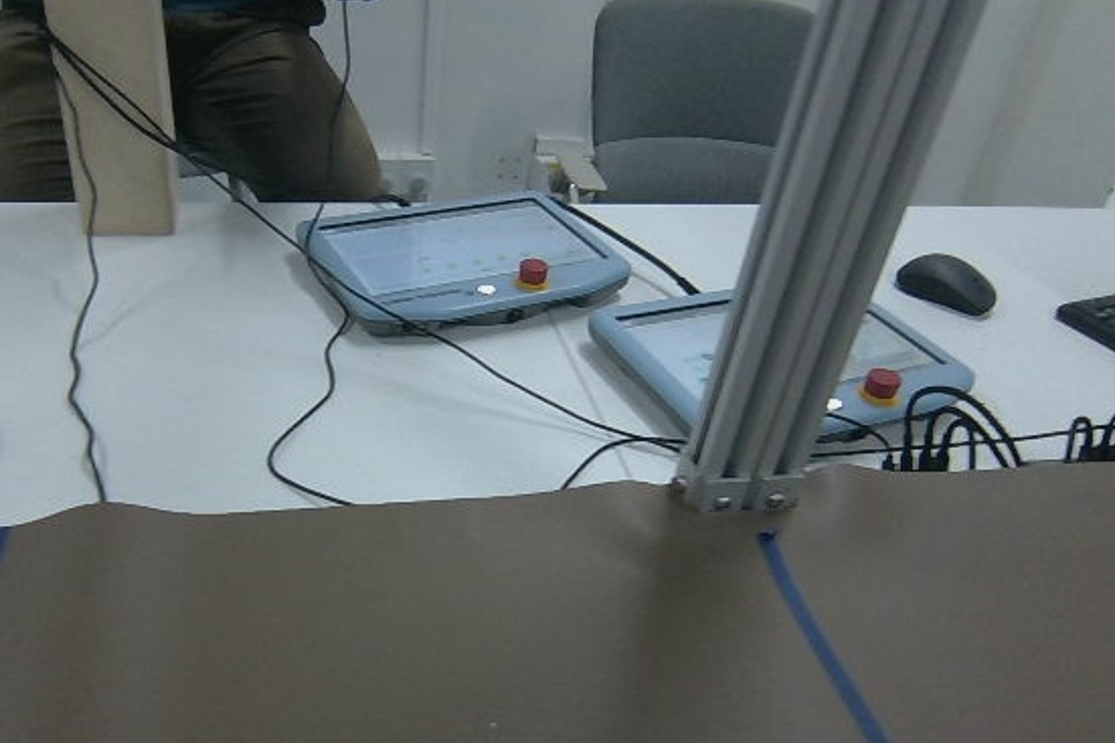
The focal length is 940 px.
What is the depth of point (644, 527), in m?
0.51
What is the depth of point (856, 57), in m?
0.39
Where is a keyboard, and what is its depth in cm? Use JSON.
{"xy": [1103, 318], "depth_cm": 97.7}
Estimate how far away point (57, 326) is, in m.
0.83
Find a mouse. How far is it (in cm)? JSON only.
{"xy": [946, 280], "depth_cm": 99.8}
